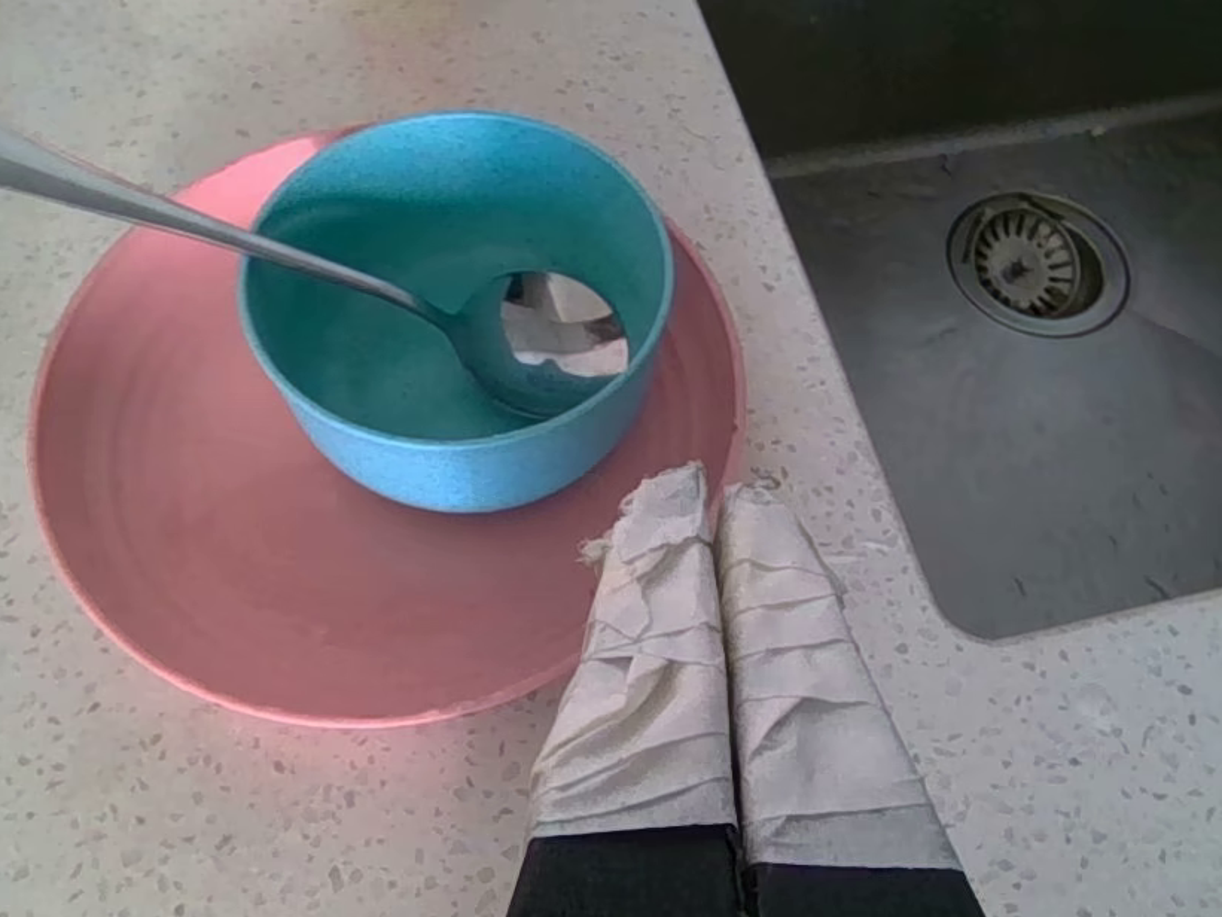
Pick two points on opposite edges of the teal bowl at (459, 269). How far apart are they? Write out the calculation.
True span: about 12.0 cm
Edge pixels: (397, 500), (501, 115)
Span in the image = sqrt((501 - 397)^2 + (500 - 115)^2) = 399 px
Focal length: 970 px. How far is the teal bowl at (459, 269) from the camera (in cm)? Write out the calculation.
Distance = focal length * true span / span in the image = 970 * 12.0 / 399 = 29.2 cm
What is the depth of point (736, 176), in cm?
35.5
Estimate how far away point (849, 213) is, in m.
0.65
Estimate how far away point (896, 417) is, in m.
0.58
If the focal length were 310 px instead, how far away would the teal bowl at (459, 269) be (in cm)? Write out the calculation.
Distance = focal length * true span / span in the image = 310 * 12.0 / 399 = 9.3 cm
